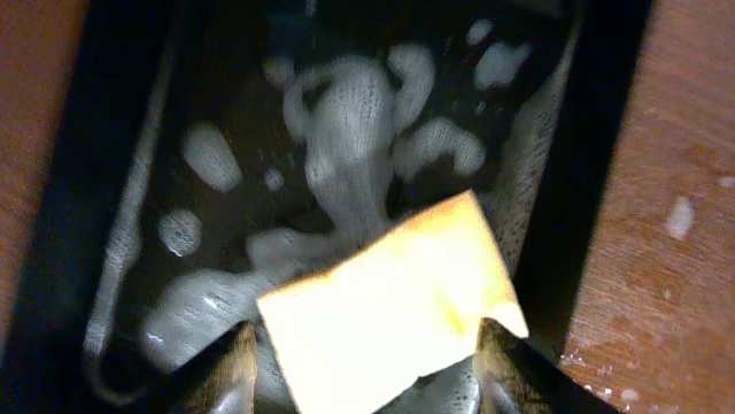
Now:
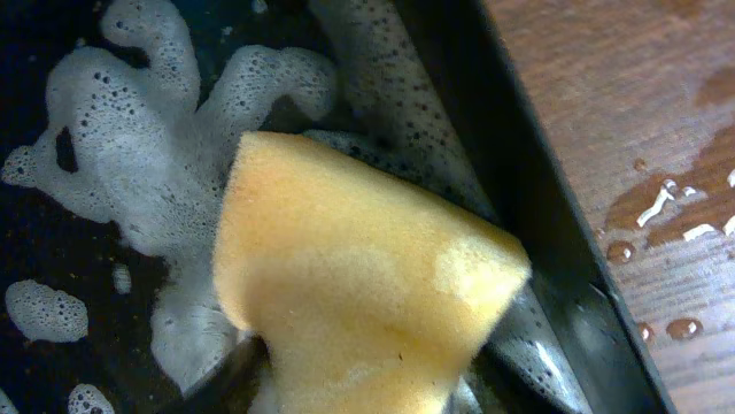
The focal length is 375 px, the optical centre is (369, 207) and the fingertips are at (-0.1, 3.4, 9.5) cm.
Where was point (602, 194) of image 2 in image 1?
[590, 332]
